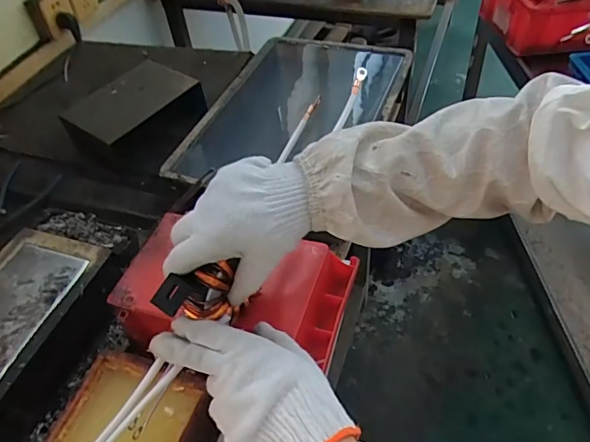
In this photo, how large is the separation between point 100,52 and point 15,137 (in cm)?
36.0

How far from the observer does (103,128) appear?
31.25 inches

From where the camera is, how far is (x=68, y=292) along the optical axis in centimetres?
54.3

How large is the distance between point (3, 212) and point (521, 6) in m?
1.420

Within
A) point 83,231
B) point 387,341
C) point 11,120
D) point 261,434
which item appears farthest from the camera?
point 387,341

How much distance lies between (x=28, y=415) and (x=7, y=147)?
63.0 centimetres

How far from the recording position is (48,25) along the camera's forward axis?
3.654 feet

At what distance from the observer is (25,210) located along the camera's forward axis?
75.4 cm

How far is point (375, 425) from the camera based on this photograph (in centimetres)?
127.8

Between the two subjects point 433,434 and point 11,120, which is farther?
point 433,434

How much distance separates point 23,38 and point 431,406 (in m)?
1.393

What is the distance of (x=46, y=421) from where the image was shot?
52.7 cm

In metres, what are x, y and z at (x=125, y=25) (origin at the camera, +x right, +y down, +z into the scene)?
(-0.483, -0.557, 1.354)

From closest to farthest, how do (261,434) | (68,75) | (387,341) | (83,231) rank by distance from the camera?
(261,434), (83,231), (68,75), (387,341)

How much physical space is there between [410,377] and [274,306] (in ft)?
3.339

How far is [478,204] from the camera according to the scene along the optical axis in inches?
15.20

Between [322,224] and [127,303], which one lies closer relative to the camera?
[322,224]

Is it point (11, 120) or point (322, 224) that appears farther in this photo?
point (11, 120)

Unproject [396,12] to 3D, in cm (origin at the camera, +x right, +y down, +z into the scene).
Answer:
(26.7, -54.9, 124.8)

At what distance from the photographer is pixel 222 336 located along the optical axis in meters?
0.393

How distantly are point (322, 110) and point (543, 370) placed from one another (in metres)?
0.953

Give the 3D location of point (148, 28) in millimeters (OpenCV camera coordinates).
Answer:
(-451, -592, 1458)

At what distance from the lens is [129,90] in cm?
85.2
